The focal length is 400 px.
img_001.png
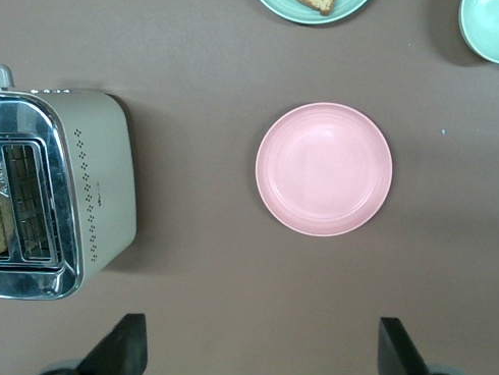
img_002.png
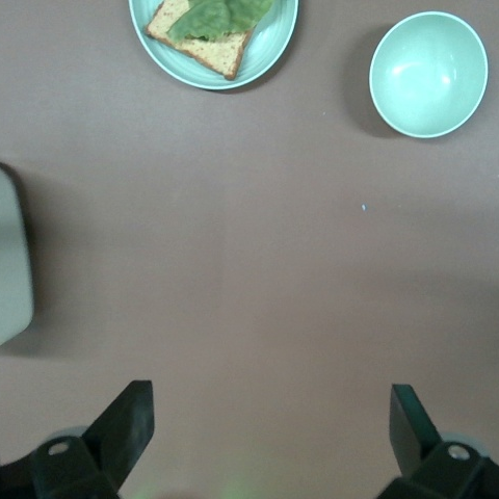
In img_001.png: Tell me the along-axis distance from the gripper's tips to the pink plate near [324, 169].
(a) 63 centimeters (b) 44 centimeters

(b)

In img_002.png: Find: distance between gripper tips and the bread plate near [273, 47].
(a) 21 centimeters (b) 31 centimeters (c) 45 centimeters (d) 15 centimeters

(c)

